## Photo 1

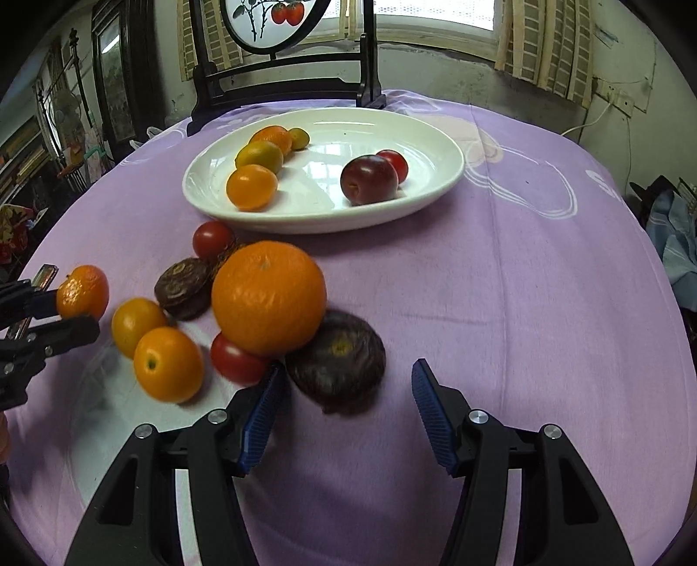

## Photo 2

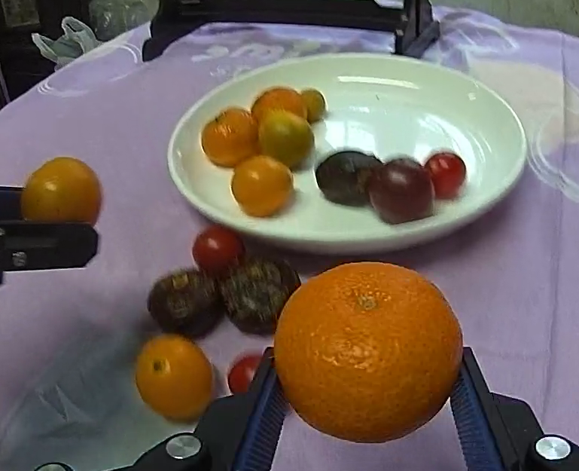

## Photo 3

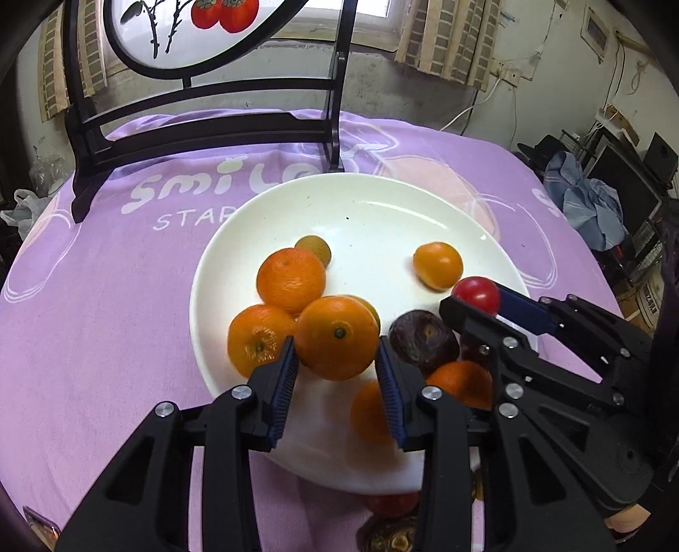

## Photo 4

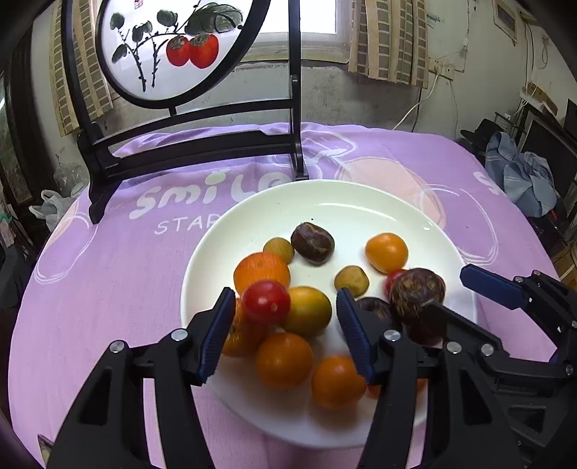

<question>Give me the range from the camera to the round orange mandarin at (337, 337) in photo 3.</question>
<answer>The round orange mandarin at (337, 337) in photo 3 sits about 106 mm away.</answer>
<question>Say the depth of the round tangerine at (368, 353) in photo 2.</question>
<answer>Roughly 91 mm from the viewpoint.</answer>
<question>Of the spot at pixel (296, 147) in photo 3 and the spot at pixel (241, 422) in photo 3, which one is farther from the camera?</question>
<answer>The spot at pixel (296, 147) in photo 3.</answer>
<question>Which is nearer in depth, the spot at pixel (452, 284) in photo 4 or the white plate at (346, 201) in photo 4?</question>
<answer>It's the spot at pixel (452, 284) in photo 4.</answer>
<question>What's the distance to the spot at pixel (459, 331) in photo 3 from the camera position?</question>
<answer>About 131 mm from the camera.</answer>
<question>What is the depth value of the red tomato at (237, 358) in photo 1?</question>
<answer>It's 105 mm away.</answer>
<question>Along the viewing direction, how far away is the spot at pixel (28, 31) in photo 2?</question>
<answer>About 1435 mm from the camera.</answer>
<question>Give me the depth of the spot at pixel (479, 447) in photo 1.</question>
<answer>It's 61 mm away.</answer>
